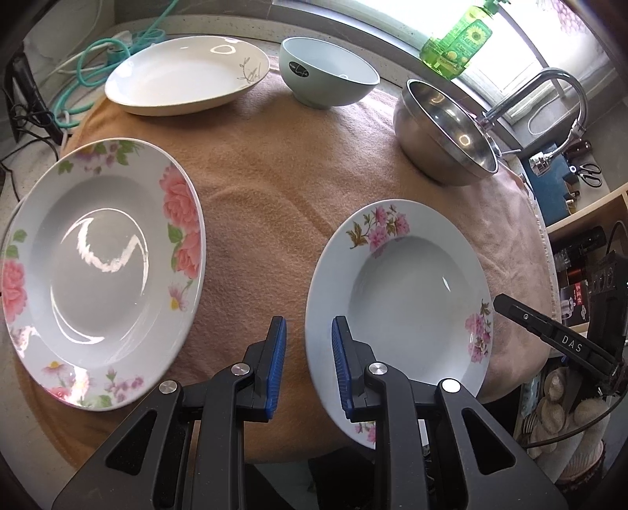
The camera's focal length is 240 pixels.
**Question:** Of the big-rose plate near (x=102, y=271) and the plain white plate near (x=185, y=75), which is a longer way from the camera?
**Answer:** the plain white plate

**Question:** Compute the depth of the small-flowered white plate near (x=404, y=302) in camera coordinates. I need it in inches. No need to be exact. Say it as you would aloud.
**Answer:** seven inches

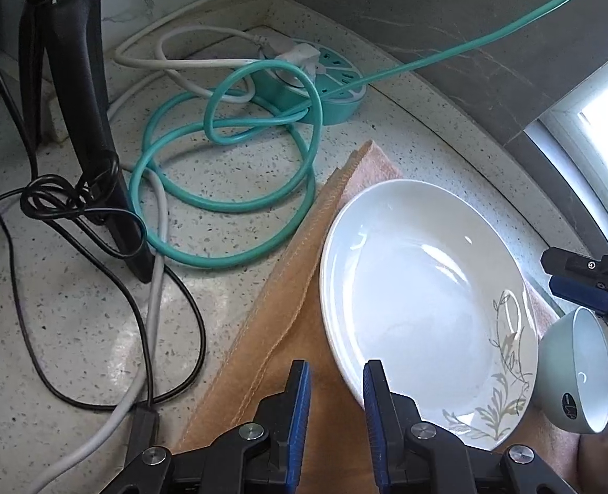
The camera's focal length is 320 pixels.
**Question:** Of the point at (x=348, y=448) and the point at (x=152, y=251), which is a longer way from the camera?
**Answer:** the point at (x=152, y=251)

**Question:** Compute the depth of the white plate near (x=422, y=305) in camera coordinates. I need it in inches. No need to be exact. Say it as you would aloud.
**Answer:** eight inches

